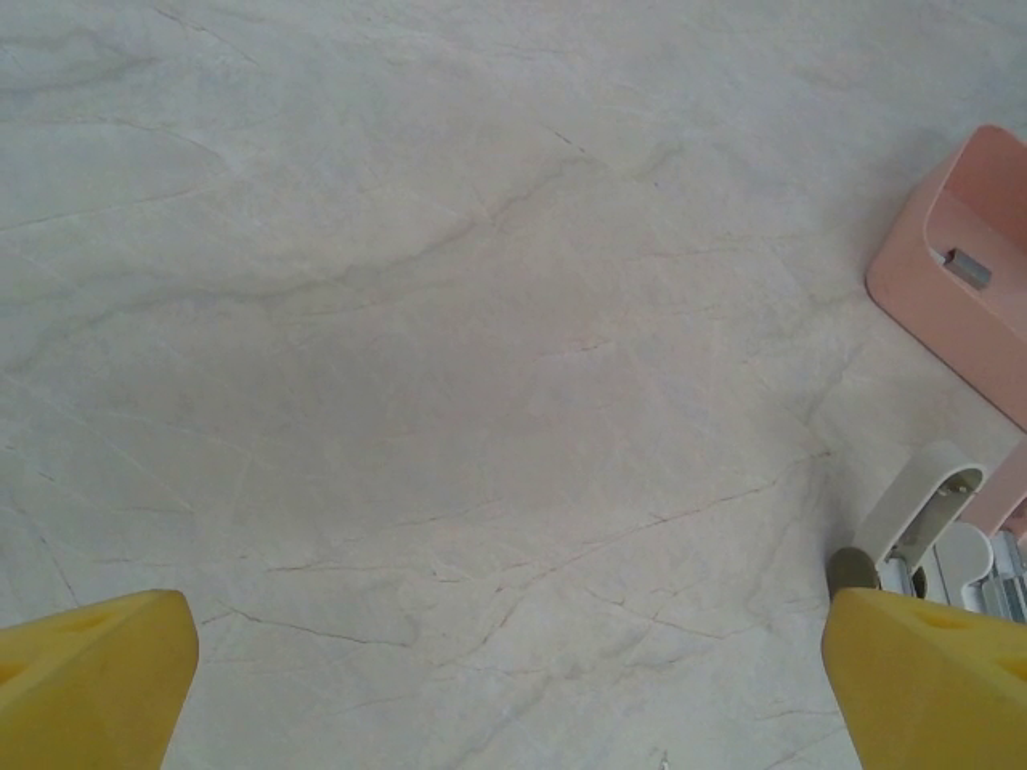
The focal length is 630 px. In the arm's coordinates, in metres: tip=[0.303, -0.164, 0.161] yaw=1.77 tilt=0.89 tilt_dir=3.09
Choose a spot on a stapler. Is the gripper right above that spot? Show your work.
Stapler: pixel (923, 510)
Going straight down, the gripper lands at: (386, 642)
Gap right in the image ≈ 0.199 m
Gap up in the image ≈ 0.047 m
Image right, in the arm's axes = (cos(yaw), sin(yaw)) = (cos(1.77), sin(1.77)) = (-0.198, 0.980)
Image up, in the arm's axes = (-sin(yaw), cos(yaw)) = (-0.980, -0.198)
Move = gap right * image right + gap up * image up = 0.199 * (-0.198, 0.980) + 0.047 * (-0.980, -0.198) = (-0.085, 0.186) m
Target = tip + move = (0.303, -0.164) + (-0.085, 0.186) = (0.218, 0.022) m
Distance to move = sqrt((-0.085)^2 + 0.186^2) = 0.205 m
Lined up (within 0.02 m)? 0.205 >= 0.02, so no
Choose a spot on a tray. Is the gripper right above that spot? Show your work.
Tray: pixel (963, 321)
Going straight down, the gripper lands at: (386, 642)
Gap right in the image ≈ 0.268 m
Gap up in the image ≈ 0.147 m
Image right, in the arm's axes = (cos(yaw), sin(yaw)) = (cos(1.77), sin(1.77)) = (-0.198, 0.980)
Image up, in the arm's axes = (-sin(yaw), cos(yaw)) = (-0.980, -0.198)
Move = gap right * image right + gap up * image up = 0.268 * (-0.198, 0.980) + 0.147 * (-0.980, -0.198) = (-0.197, 0.234) m
Target = tip + move = (0.303, -0.164) + (-0.197, 0.234) = (0.106, 0.070) m
Distance to move = sqrt((-0.197)^2 + 0.234^2) = 0.306 m
Lined up (within 0.02 m)? 0.306 >= 0.02, so no
